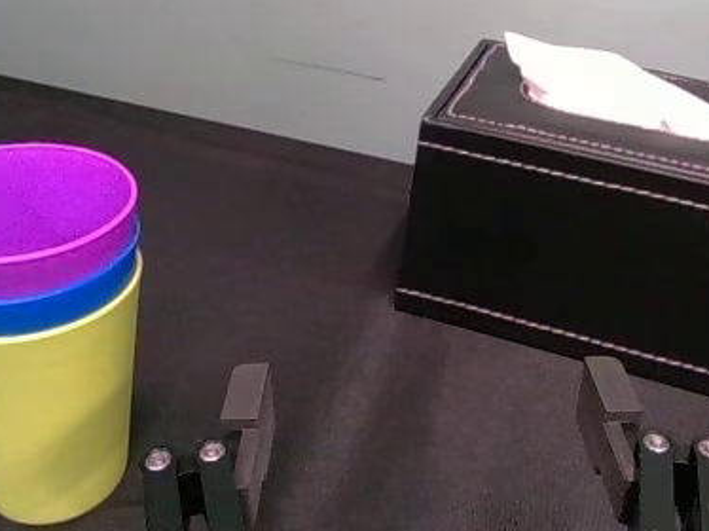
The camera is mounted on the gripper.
Give the depth of the point at (x=226, y=511) relative to the camera.
152 mm
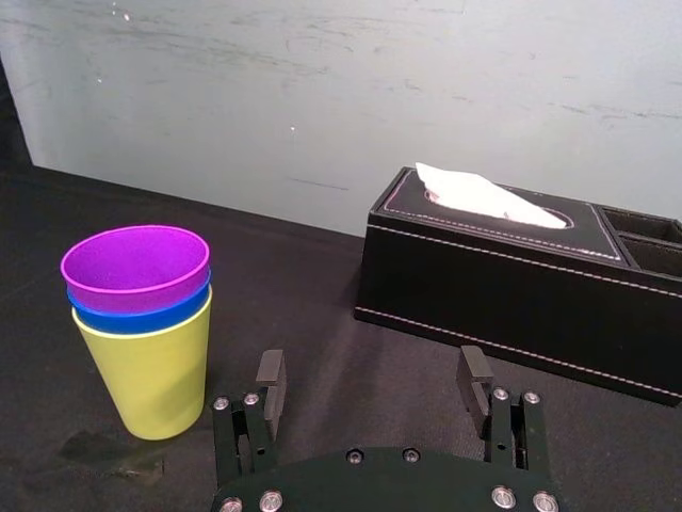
Give the depth of the point at (x=307, y=390) relative to the camera.
273 mm
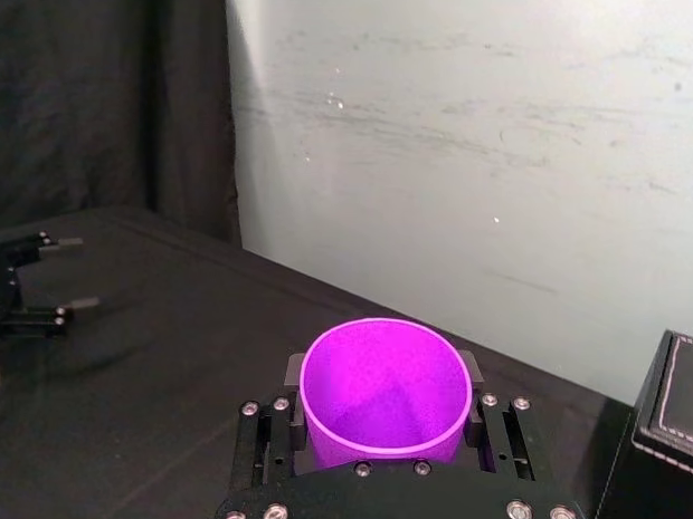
Give the depth of the point at (x=53, y=38) relative to the camera.
676 mm
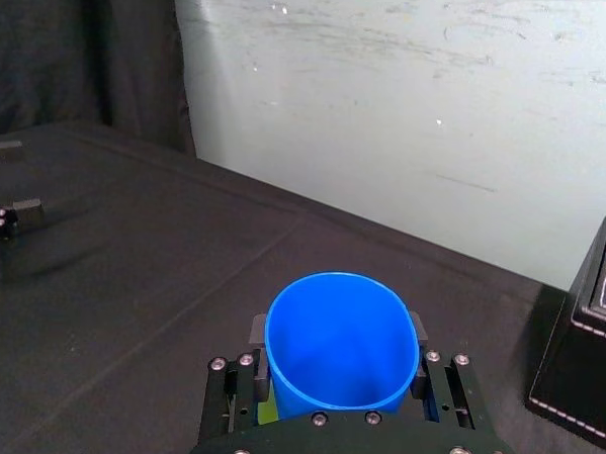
Give the depth of the point at (x=319, y=188) relative to the camera.
856 mm
